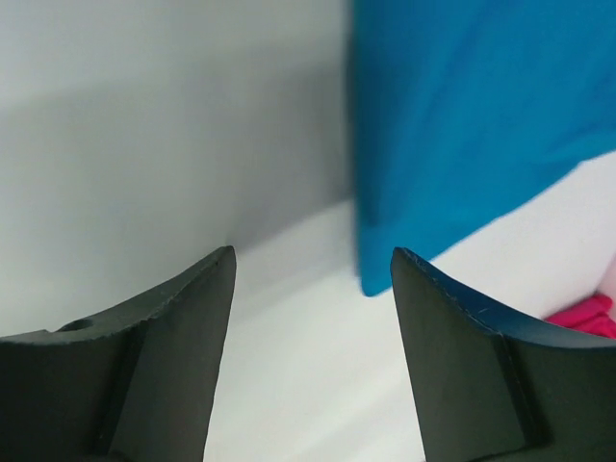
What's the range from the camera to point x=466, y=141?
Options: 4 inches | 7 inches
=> 7 inches
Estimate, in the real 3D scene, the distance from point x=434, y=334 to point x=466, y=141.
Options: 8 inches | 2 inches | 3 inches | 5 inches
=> 5 inches
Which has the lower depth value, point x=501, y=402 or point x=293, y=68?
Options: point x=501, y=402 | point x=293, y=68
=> point x=501, y=402
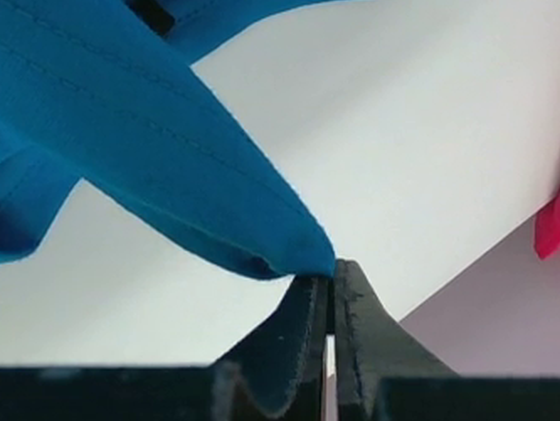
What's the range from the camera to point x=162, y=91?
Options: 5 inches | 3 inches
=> 5 inches
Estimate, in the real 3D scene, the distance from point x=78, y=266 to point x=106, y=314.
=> 1 inch
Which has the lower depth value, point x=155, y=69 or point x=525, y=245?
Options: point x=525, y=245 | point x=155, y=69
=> point x=155, y=69
